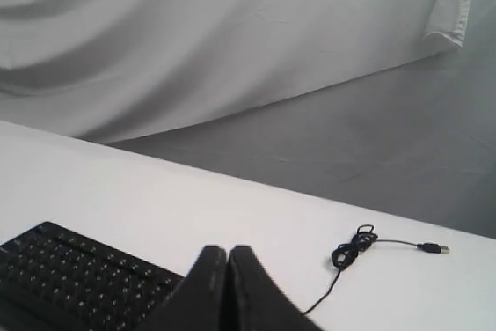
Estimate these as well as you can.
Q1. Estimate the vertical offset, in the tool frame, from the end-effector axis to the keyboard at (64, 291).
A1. 0.203 m down

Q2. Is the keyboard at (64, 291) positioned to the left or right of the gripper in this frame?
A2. Left

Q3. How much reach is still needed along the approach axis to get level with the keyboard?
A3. Around 0.296 m

